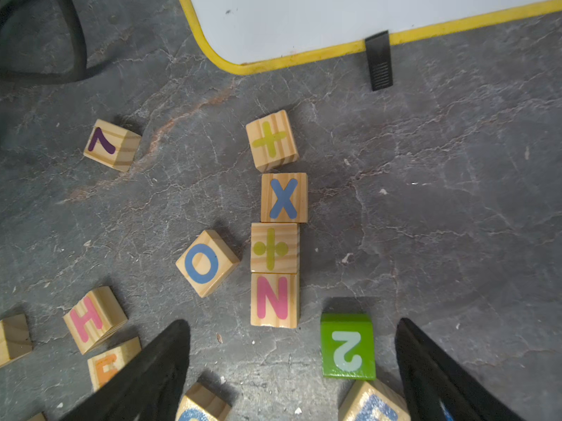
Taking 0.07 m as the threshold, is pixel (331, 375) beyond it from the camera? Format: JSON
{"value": true}
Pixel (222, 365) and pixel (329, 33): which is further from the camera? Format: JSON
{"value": "pixel (222, 365)"}
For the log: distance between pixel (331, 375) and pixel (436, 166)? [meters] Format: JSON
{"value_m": 0.136}
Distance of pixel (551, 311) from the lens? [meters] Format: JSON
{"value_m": 0.128}
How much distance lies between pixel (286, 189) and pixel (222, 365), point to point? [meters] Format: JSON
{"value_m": 0.121}
